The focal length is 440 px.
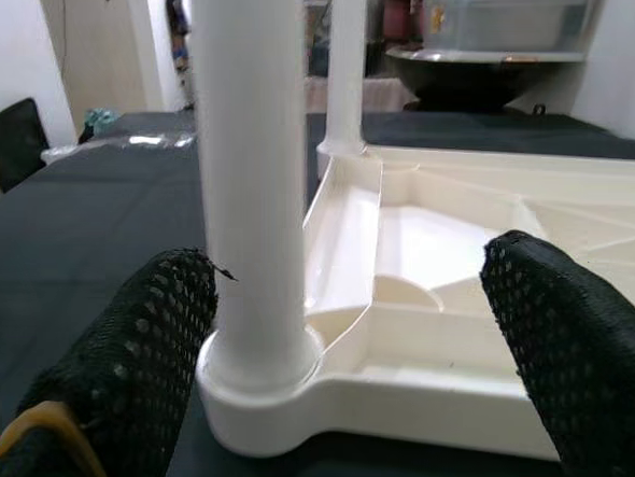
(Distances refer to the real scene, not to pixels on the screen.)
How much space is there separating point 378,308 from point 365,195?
203 mm

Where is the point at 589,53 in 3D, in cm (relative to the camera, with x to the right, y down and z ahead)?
(50.5, -34.4, 82.2)

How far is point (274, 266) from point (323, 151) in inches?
12.54

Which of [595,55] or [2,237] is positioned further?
[595,55]

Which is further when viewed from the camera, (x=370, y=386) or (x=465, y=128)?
(x=465, y=128)

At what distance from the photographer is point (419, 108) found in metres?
0.991

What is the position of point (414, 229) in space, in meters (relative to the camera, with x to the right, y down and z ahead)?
(0.079, -0.007, 0.359)

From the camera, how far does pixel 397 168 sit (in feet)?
1.393

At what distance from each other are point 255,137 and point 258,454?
0.123 metres

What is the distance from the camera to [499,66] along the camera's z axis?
85.3 centimetres

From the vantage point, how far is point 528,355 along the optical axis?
0.269ft

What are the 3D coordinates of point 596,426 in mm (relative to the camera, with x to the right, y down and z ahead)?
(41, 28, 64)

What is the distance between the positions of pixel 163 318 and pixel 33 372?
186 millimetres

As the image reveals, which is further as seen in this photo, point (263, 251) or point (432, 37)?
point (432, 37)

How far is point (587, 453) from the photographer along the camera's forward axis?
0.219 feet

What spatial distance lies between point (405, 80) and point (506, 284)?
97.3 centimetres

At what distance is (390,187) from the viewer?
0.413 m

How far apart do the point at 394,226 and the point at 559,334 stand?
0.290 meters

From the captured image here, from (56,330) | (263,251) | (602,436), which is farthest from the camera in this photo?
(56,330)

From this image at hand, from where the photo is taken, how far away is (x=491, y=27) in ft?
2.764

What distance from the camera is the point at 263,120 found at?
0.133 metres

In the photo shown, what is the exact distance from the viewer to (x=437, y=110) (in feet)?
3.173

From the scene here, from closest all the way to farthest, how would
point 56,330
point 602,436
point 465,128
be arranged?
point 602,436
point 56,330
point 465,128
